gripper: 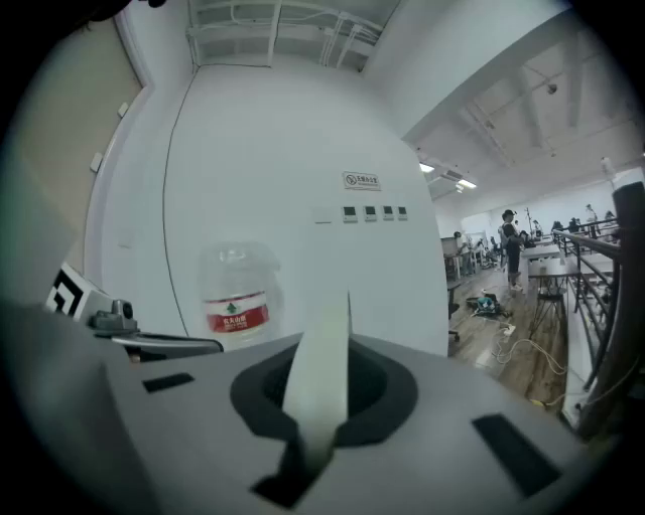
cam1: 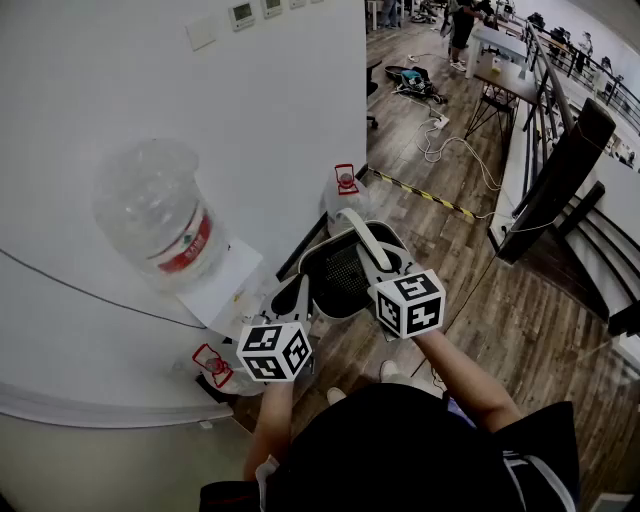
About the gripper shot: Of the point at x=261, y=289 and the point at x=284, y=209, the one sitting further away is the point at x=284, y=209.
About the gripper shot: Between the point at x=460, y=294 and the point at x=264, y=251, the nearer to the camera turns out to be the point at x=264, y=251.
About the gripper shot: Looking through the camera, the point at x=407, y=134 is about 95.4 centimetres away.
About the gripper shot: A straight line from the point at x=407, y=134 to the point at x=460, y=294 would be 333.7 centimetres long.
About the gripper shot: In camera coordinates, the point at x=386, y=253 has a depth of 82.8 centimetres.
